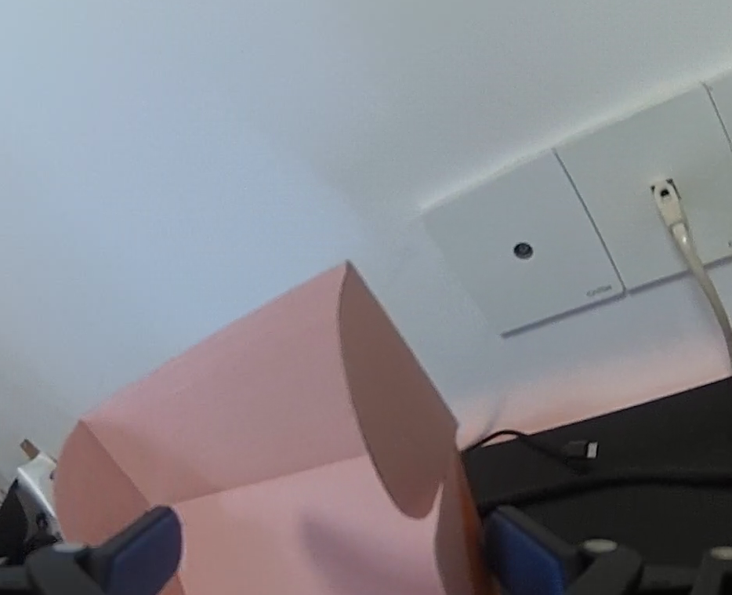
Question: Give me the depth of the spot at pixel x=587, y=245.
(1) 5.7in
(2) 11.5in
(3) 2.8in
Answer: (2)

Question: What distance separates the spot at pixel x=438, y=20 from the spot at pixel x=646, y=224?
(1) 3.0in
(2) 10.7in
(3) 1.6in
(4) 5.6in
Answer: (4)

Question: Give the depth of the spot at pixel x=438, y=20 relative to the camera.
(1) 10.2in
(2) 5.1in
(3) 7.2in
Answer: (1)

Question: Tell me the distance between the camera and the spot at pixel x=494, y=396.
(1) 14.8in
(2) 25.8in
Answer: (1)

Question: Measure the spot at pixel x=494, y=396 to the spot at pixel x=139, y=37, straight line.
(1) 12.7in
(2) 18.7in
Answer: (1)

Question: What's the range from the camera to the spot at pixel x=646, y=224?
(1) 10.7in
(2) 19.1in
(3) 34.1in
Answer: (1)

